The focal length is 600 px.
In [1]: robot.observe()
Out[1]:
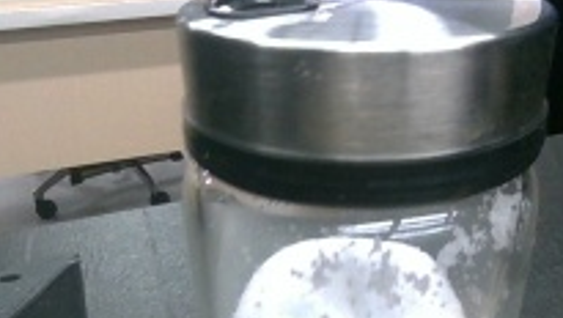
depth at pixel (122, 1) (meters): 1.33
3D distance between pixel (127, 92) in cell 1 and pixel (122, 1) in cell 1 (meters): 0.20
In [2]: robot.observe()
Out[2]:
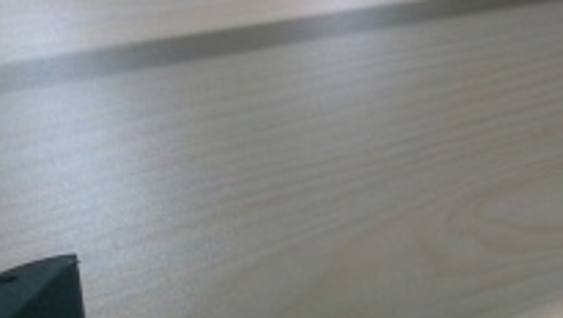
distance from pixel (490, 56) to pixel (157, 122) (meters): 0.14
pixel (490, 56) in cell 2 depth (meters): 0.25
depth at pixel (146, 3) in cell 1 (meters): 1.33
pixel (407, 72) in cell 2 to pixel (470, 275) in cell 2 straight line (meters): 0.12
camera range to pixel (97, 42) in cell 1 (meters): 1.36
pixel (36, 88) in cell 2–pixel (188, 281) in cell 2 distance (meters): 0.12
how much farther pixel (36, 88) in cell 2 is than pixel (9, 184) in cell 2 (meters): 0.05
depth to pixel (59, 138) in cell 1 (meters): 1.43
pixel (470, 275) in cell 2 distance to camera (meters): 0.14
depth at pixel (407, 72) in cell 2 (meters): 0.24
